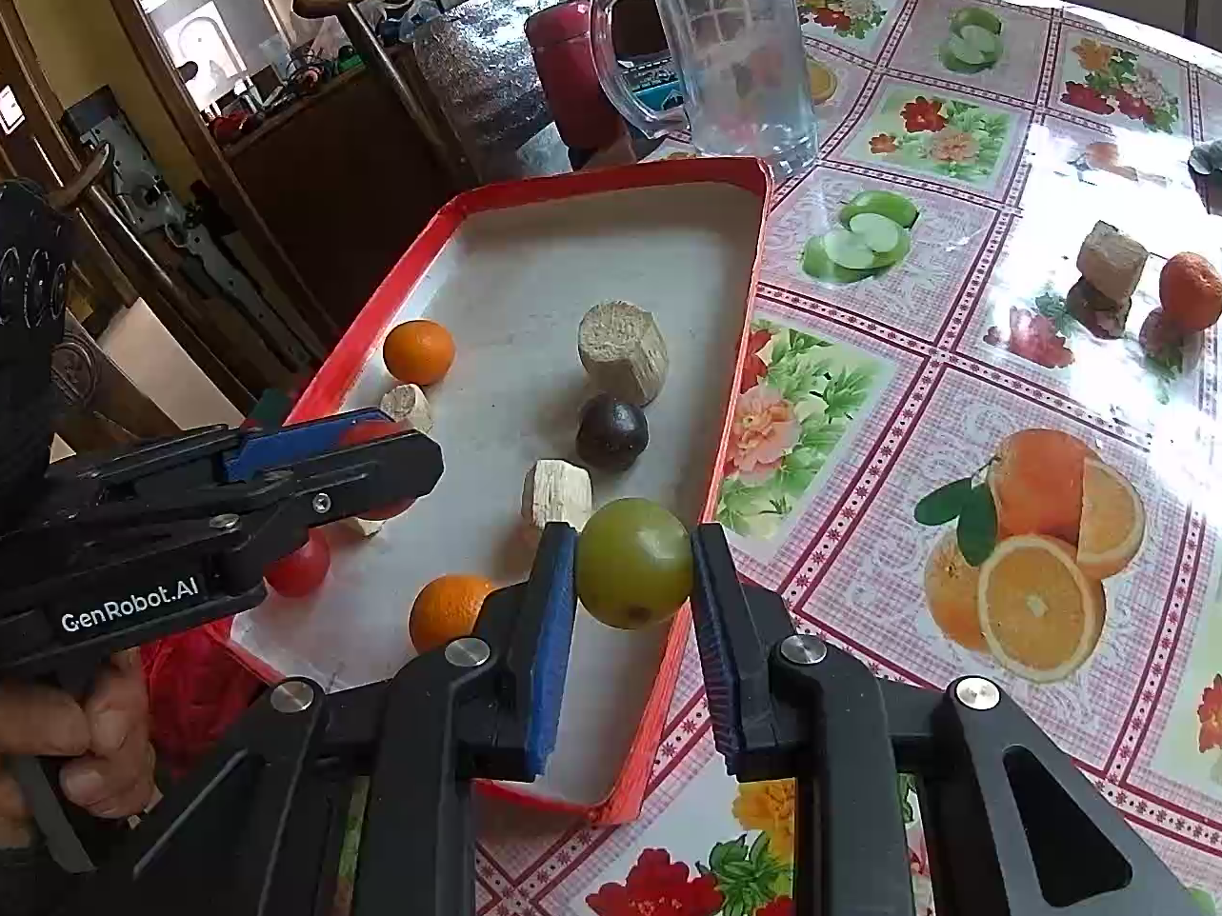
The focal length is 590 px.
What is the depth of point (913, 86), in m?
0.342
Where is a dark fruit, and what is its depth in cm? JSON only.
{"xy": [611, 436], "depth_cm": 20.6}
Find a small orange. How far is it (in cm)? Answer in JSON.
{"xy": [420, 349], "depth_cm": 26.6}
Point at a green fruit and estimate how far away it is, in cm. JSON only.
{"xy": [631, 547], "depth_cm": 10.8}
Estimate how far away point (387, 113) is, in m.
0.988
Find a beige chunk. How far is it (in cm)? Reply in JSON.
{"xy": [621, 346], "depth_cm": 22.3}
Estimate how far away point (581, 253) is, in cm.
31.9
